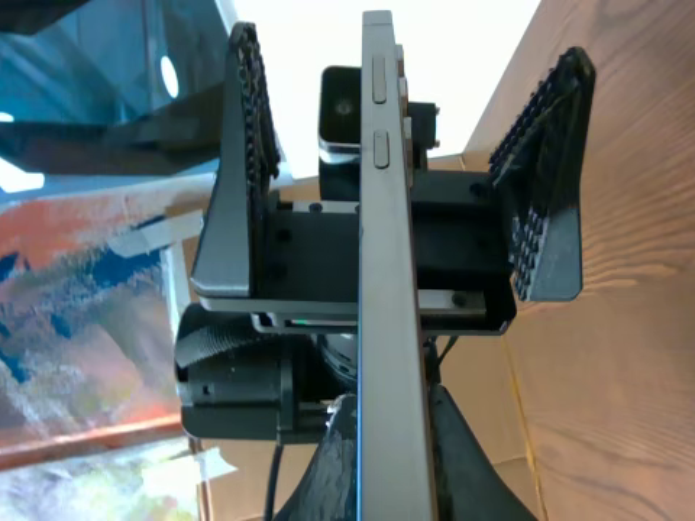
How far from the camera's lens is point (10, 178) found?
0.951 metres

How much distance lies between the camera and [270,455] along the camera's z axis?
0.880 meters

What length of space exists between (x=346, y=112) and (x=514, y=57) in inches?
20.55

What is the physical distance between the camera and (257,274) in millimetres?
155

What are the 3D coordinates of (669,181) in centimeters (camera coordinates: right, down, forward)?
(27.4, -6.7, 37.9)

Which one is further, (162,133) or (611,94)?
(162,133)

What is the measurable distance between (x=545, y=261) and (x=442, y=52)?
54.7 cm

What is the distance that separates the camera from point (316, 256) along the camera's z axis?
0.171 metres

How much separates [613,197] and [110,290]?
0.869m

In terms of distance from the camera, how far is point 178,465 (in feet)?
2.900

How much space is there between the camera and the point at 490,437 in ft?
2.806

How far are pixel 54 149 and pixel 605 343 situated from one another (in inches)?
36.88

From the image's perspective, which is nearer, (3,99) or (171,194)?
(3,99)

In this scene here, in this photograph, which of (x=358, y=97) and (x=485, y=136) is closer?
(x=358, y=97)

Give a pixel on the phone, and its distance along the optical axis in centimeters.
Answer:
[393,217], 9.1 centimeters

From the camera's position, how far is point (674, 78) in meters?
0.354

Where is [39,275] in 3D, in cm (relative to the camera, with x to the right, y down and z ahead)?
(-58.7, 2.9, 93.8)

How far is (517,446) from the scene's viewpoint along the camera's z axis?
0.845 metres
